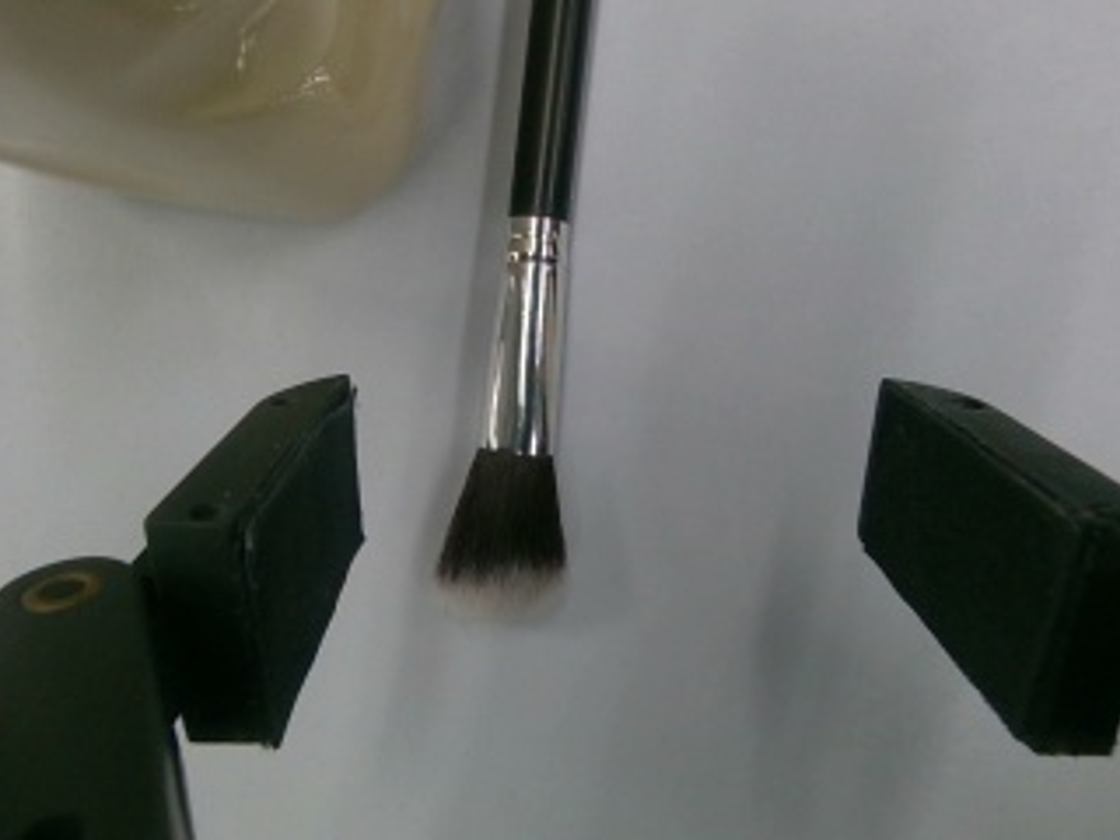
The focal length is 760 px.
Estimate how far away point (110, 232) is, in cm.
15.9
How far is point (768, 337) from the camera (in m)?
0.162
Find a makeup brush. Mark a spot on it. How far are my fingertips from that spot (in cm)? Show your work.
Where the fingertips would meet: pixel (603, 433), depth ≈ 11.2 cm
Makeup brush: pixel (502, 565), depth ≈ 15.0 cm
Ahead = object depth - fingertip depth = 15.0 - 11.2 = 3.8 cm
Right of the fingertips ≈ -1.6 cm
Down from the fingertips ≈ 2.7 cm
Distance = √(ahead² + right² + down²) = √(3.8² + (-1.6)² + 2.7²) = 4.9 cm
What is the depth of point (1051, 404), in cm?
16.5
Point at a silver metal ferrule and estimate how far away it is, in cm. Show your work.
Pixel: (523, 407)
Edge pixels: (519, 453), (538, 219)
Apparent span = √((538 - 519)² + (453 - 219)²) = 235 px
Physical span ≈ 4.6 cm
Depth = focal length · physical span / apparent span = 760 · 4.6 / 235 = 14.9 cm
